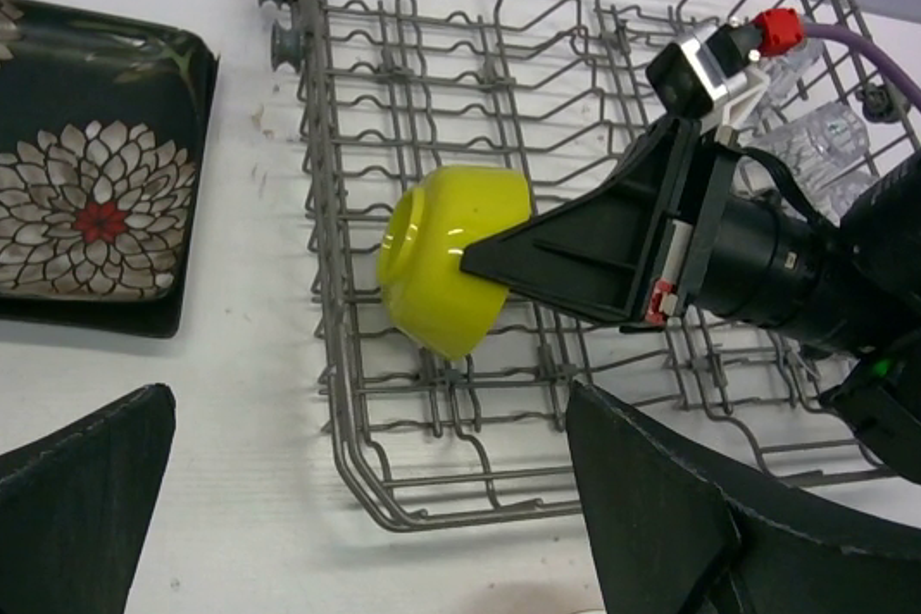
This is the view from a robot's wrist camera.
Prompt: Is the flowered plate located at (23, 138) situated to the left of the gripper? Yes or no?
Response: yes

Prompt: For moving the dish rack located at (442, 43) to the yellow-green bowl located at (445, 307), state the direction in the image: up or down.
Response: down

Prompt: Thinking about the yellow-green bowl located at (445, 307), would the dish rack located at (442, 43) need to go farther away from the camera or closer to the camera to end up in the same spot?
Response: closer

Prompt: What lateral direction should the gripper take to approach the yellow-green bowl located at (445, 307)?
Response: right

